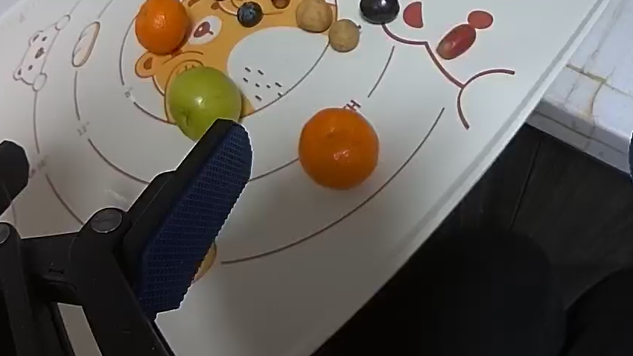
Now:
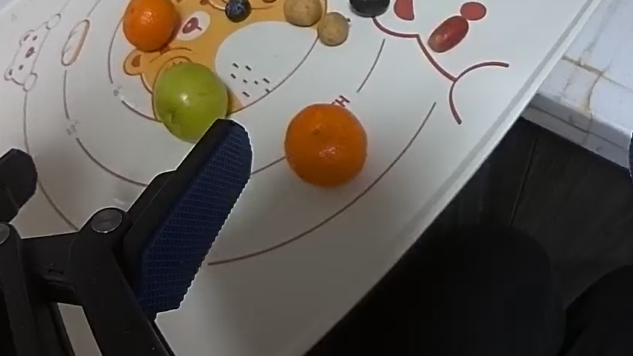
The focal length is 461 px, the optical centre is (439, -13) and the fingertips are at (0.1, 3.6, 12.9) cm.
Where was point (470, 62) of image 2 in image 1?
[477, 69]
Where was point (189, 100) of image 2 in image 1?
[204, 103]
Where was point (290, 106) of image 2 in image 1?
[304, 110]
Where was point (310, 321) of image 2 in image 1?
[319, 318]
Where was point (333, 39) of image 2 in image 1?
[344, 45]
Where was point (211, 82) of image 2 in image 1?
[225, 85]
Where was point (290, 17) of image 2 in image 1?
[301, 23]
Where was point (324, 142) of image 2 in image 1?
[337, 145]
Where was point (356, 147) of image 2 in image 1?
[368, 150]
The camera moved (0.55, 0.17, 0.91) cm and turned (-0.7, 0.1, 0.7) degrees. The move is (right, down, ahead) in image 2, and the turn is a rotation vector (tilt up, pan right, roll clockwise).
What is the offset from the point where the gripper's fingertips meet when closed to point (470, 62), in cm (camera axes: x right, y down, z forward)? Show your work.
In image 1: (477, 69)
Lens distortion: small
With the camera's turn undone = (477, 69) rotated by (0.7, -0.1, -0.7) degrees = (477, 63)
Parallax in x = 477 − 470 = 7 px, too small to triangulate
Depth by eye ≈ 30.3 cm
Right of the camera = (x − centre x) × depth / focal length = (470 − 439) × 30.3 / 461 = 2.0 cm
Down from the camera = (y − centre y) × depth / focal length = (62 − (-13)) × 30.3 / 461 = 4.9 cm
From the fingertips = (right, down, depth) − fingertips = (2.0, 4.9, 30.3) − (0.1, 3.6, 12.9) = (1.9, 1.3, 17.4) cm
Between the fingers? no
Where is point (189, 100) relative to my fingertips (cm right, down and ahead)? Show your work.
In image 1: (204, 103)
Lens distortion: too large to triangulate
Depth by eye ≈ 23.5 cm
Right of the camera ≈ -14.6 cm
Down from the camera ≈ 6.6 cm
From the fingertips = (right, down, depth) − fingertips = (-14.6, 6.6, 23.5) − (0.1, 3.6, 12.9) = (-14.7, 3.0, 10.6) cm
Between the fingers? no
